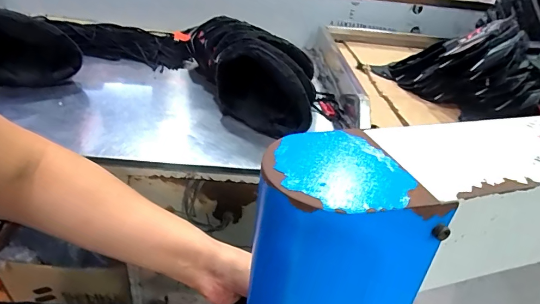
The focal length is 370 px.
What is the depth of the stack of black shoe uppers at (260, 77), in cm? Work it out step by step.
Edges: (189, 42), (315, 100)
Real size ≈ 27.4 cm
Apparent size = √((315 − 189)² + (100 − 42)²) = 139 px
Depth = focal length × real size / apparent size = 370 × 27.4 / 139 = 72.9 cm
